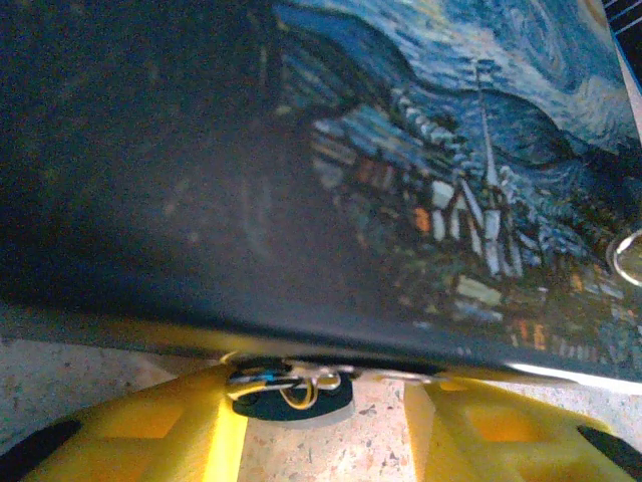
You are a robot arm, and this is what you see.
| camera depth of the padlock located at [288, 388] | 8.2 centimetres |
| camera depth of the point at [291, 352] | 6.2 centimetres |
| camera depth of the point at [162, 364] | 9.3 centimetres |
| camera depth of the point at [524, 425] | 6.7 centimetres |
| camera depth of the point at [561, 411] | 6.8 centimetres |
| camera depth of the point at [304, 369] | 7.6 centimetres |
